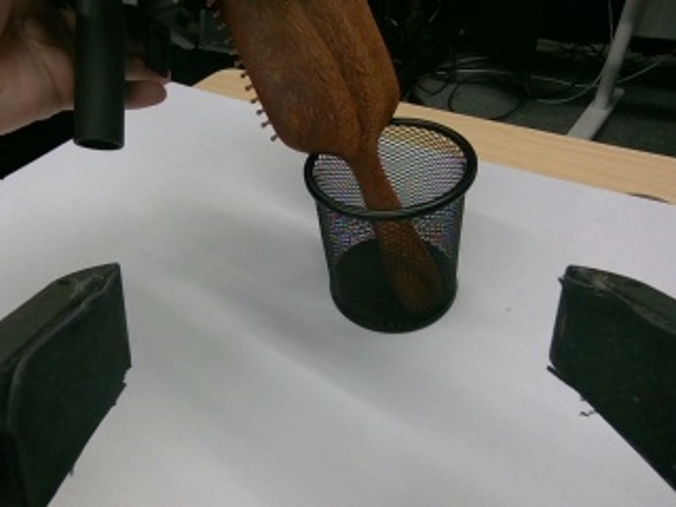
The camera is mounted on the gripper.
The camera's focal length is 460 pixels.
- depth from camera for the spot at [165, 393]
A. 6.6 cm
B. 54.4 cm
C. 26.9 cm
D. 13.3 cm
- C
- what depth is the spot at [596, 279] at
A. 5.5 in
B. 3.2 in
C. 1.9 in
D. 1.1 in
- B
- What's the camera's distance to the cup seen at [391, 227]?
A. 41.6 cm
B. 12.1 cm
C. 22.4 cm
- C
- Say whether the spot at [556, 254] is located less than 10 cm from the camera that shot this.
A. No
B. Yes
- A
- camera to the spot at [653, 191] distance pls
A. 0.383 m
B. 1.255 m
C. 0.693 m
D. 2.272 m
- A
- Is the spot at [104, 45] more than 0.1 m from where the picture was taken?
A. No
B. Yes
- B
